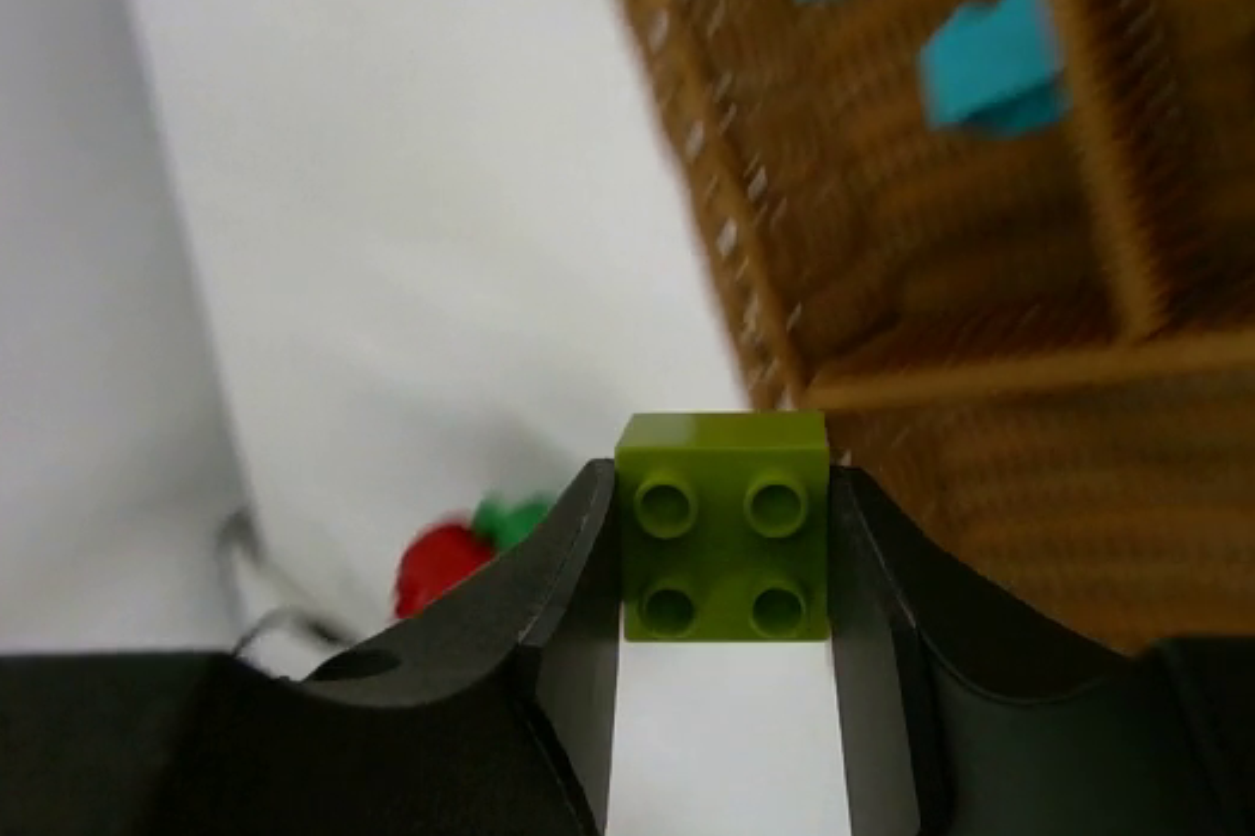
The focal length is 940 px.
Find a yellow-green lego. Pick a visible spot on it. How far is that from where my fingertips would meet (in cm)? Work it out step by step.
Where the fingertips would meet: pixel (728, 480), depth ≈ 14.9 cm
Yellow-green lego: pixel (720, 488), depth ≈ 13.9 cm
Ahead = object depth - fingertip depth = 13.9 - 14.9 = -1.0 cm
Right of the fingertips ≈ -0.1 cm
Down from the fingertips ≈ 0.0 cm
Straight-line distance = √(ahead² + right² + down²) = √((-1.0)² + (-0.1)² + 0.0²) = 1.0 cm
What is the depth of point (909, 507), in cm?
27.0
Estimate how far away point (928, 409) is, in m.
0.276
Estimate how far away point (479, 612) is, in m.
0.087
